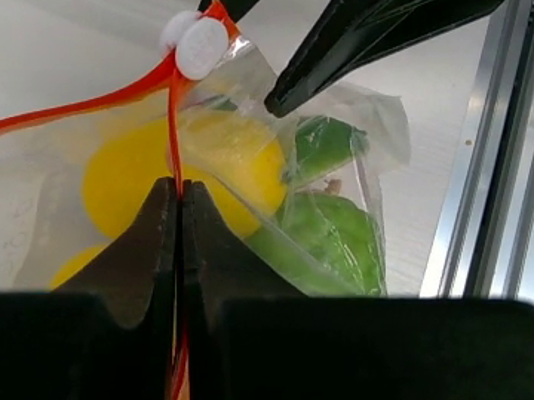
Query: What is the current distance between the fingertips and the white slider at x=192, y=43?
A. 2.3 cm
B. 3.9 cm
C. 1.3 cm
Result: B
